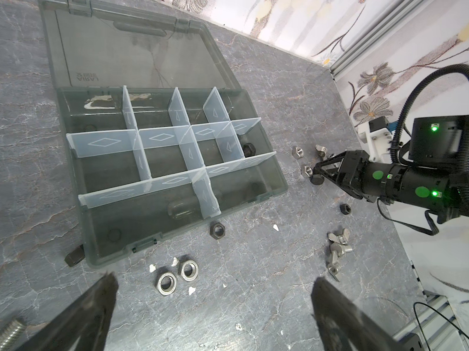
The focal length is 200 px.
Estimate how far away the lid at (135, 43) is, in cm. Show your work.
Physical size: about 30.3 cm
Endpoints: (48, 43), (215, 44)
Size in the image = sqrt((215 - 48)^2 + (44 - 43)^2) = 167 px
Distance from the camera = focal length * physical size / size in the image = 200 * 30.3 / 167 = 36.3 cm
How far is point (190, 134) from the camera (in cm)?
27.7
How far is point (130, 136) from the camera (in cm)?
24.9
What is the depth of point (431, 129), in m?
0.259
